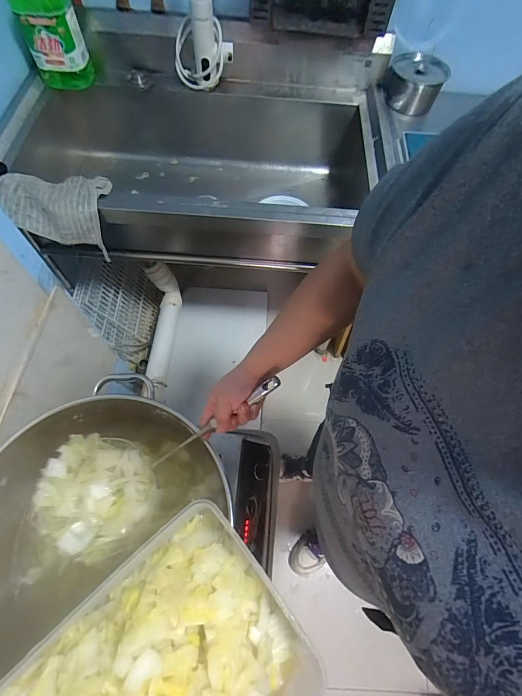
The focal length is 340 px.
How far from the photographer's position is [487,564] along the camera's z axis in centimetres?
19.6

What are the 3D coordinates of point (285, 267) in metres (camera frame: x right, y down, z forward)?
(0.073, -0.239, 1.021)

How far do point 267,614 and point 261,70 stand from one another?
1271 millimetres

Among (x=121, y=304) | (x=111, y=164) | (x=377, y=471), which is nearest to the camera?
(x=377, y=471)

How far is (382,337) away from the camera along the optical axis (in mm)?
253

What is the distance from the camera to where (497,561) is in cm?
19.3

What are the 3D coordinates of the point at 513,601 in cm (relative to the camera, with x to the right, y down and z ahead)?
(13.5, 13.6, 18.4)

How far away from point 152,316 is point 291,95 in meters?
1.017

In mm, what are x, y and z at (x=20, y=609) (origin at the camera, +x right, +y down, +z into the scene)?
(-402, 437, 573)

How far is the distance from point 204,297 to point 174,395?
514 millimetres

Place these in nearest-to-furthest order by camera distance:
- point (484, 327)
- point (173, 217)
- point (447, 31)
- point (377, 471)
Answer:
point (484, 327), point (377, 471), point (173, 217), point (447, 31)

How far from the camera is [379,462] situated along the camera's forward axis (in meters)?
0.252

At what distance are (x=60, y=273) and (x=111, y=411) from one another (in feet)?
2.523

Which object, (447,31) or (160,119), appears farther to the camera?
(160,119)

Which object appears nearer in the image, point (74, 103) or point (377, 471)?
point (377, 471)

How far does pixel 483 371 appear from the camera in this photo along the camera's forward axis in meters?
0.203

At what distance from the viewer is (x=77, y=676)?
1.197 feet

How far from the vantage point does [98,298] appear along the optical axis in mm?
1333

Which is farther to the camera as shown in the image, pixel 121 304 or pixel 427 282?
pixel 121 304

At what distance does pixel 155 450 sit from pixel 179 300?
76.8 cm

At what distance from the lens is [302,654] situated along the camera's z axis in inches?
16.88

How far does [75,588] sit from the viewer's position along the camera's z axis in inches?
21.86

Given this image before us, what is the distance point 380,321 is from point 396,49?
3.546ft
